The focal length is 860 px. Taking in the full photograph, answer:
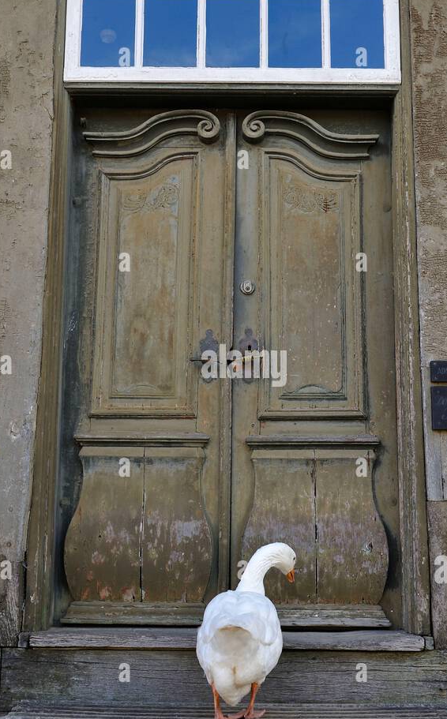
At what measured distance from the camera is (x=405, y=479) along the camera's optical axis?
12.6 ft

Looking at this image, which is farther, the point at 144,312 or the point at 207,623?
the point at 144,312

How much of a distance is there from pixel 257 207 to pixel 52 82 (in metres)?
1.14

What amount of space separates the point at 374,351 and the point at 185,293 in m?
0.97

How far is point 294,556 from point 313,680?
567 mm

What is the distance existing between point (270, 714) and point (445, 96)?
114 inches

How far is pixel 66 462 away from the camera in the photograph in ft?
13.5

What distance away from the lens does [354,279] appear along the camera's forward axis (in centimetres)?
423

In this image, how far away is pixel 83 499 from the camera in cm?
404

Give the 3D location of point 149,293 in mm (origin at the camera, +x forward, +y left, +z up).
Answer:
(4274, 364, 326)

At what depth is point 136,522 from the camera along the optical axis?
13.2ft

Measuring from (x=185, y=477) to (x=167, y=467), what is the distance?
0.10m

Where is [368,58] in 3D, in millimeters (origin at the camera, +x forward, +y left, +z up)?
(4291, -714, 1478)

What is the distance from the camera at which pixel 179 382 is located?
164 inches

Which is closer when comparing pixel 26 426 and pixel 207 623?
pixel 207 623

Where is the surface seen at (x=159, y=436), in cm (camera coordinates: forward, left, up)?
(406, 30, -37)

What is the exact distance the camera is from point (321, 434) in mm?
4083

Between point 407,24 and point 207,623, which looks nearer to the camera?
point 207,623

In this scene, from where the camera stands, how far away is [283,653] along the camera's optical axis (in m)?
3.57

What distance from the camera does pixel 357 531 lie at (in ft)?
13.0

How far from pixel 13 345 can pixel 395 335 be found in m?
1.78
